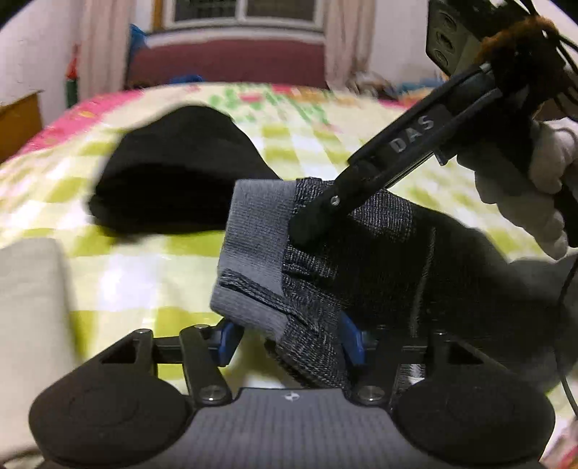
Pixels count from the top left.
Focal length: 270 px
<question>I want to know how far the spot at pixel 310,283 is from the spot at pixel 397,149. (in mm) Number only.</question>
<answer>81</answer>
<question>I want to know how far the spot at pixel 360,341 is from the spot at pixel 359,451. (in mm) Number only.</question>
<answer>60</answer>
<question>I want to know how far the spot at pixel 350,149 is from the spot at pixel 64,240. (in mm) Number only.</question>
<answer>478</answer>
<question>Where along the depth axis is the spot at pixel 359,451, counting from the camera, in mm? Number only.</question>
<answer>41</answer>
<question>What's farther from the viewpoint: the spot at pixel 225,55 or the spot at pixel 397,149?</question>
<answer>spot at pixel 225,55</answer>
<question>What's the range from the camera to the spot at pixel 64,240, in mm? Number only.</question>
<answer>208</answer>
